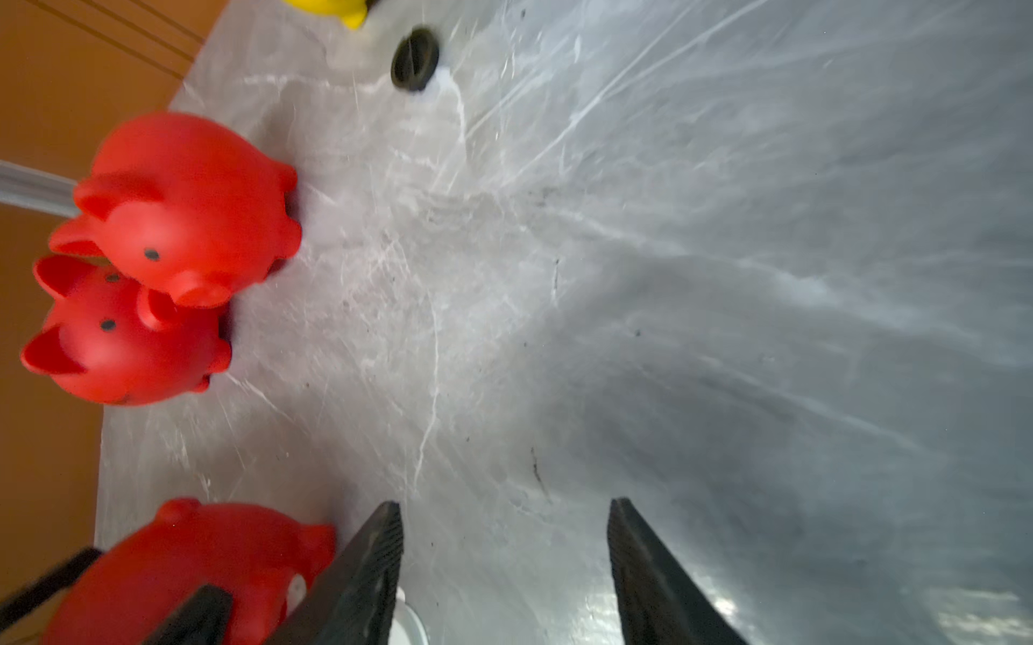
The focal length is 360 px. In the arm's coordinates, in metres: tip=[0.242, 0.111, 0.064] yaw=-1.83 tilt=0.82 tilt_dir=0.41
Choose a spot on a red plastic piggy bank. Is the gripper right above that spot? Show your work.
Red plastic piggy bank: at (238, 547)
Spot straight below the gripper: (586, 474)
Error right in the image ~ -0.149 m
Error up in the image ~ -0.040 m
Image right, in the arm's axes = (cos(yaw), sin(yaw)) = (cos(-1.83), sin(-1.83)) = (-0.256, -0.967)
Image up, in the arm's axes = (-sin(yaw), cos(yaw)) = (0.967, -0.256)
Move = error right * image right + error up * image up = -0.149 * (-0.256, -0.967) + (-0.040) * (0.967, -0.256) = (-0.001, 0.154) m
Target = tip + move = (0.242, 0.111) + (-0.001, 0.154) = (0.241, 0.265) m
Length of the move = sqrt((-0.001)**2 + 0.154**2) = 0.154 m
Lined up (within 0.02 m)? 0.154 >= 0.02, so no
